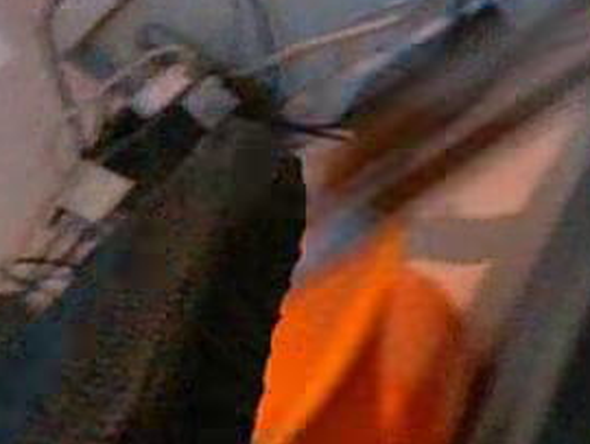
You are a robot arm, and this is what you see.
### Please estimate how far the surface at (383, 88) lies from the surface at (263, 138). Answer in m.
0.536 metres.

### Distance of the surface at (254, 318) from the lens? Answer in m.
0.082 metres.

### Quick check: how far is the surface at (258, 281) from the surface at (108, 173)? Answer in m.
0.698 metres.

